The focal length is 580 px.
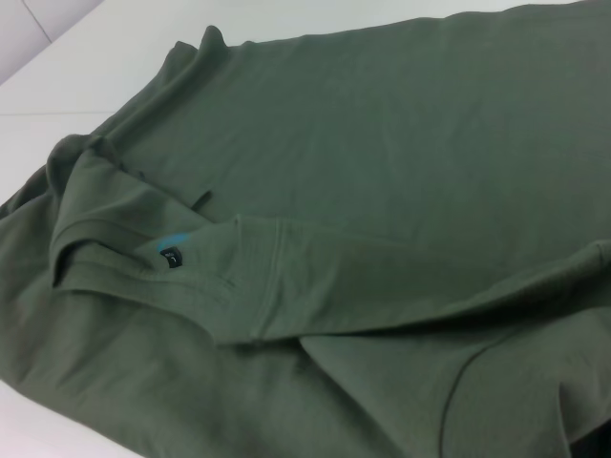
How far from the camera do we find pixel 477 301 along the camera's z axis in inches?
11.42

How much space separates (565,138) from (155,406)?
0.281 meters

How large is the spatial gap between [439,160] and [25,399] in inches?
11.67

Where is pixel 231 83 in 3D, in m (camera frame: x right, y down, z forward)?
(-0.079, -0.146, 0.573)

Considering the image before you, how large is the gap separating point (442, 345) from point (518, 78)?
22.4 centimetres

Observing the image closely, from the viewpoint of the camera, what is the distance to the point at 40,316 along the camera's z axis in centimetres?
39.9

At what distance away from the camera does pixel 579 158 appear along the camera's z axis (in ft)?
1.101

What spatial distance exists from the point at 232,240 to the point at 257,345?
3.63 inches

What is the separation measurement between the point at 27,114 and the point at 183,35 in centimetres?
21.8

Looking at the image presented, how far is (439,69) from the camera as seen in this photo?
457 mm

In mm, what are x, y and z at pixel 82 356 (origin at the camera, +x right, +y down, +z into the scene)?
(-139, 76, 356)

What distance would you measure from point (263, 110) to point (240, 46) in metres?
0.158

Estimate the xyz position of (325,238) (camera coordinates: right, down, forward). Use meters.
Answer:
(0.008, 0.004, 0.354)

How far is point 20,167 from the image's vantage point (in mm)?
612

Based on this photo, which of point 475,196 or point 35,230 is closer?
point 475,196

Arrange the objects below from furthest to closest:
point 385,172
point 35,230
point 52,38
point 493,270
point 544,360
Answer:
point 52,38
point 35,230
point 385,172
point 493,270
point 544,360

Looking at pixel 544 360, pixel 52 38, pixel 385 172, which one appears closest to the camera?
pixel 544 360

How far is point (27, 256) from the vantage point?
46.2 centimetres

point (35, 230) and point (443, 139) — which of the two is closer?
point (443, 139)

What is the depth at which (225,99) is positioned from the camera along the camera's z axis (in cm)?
55.1

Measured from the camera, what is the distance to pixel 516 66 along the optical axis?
1.390 ft

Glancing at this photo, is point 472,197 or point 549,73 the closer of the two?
point 472,197

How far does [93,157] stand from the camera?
522 mm
